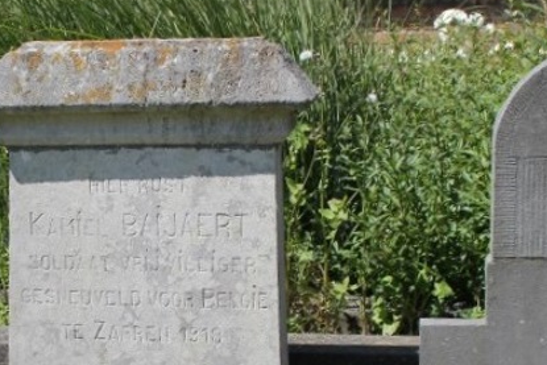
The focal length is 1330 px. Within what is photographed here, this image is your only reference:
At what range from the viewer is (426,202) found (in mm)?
4546

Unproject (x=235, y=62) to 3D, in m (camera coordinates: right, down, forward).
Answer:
(-0.10, -0.30, 3.37)

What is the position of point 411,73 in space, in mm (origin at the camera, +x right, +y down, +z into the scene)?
(559, -442, 5517)

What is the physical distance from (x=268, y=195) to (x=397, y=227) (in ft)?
3.88

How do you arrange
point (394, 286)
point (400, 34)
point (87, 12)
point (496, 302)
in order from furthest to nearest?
1. point (400, 34)
2. point (87, 12)
3. point (394, 286)
4. point (496, 302)

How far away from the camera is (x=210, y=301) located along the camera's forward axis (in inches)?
136

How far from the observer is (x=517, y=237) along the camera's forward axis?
3.20 meters

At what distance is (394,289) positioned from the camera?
14.7 ft

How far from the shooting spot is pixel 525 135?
3156 millimetres

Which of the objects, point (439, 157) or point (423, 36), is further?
point (423, 36)

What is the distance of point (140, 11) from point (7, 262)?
1171 mm

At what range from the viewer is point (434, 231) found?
4.51 meters

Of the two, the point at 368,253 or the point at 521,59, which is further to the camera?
the point at 521,59

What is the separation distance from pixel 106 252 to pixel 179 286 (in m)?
0.22

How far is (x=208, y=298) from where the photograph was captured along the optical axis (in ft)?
11.4

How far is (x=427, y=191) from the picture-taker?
456 cm

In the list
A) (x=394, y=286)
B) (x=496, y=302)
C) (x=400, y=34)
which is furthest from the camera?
(x=400, y=34)

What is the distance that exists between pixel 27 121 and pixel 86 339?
60cm

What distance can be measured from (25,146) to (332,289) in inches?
54.4

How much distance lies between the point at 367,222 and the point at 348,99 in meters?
0.79

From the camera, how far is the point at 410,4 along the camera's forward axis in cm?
923

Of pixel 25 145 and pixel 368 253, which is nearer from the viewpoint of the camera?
pixel 25 145

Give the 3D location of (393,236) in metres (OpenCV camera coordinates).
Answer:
(0.40, 0.18, 4.51)
